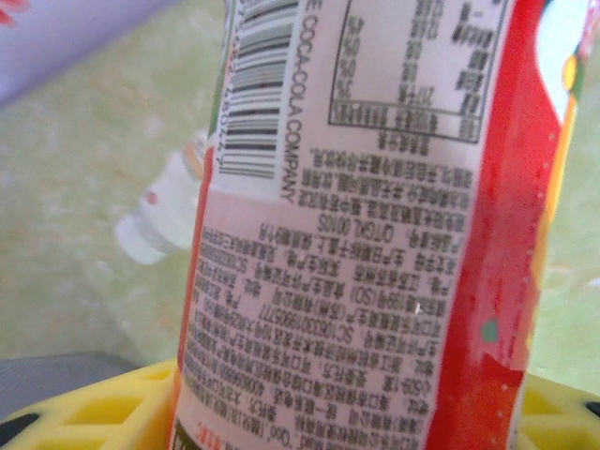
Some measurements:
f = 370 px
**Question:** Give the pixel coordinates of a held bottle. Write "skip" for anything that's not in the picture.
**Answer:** (374, 235)

